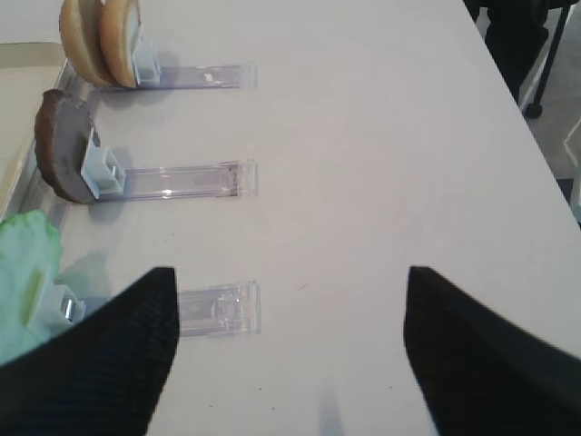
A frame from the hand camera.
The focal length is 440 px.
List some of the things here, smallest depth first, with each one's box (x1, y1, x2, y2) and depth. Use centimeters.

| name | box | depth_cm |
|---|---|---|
| green toy lettuce | [0, 211, 63, 364] | 29.2 |
| clear plastic rail | [178, 282, 261, 336] | 33.0 |
| toy burger bun | [34, 89, 95, 204] | 33.5 |
| toy burger bun | [59, 0, 115, 86] | 39.6 |
| toy burger bun | [100, 0, 141, 88] | 40.8 |
| clear plastic rail | [137, 64, 256, 90] | 49.5 |
| beige tray | [0, 43, 65, 221] | 49.6 |

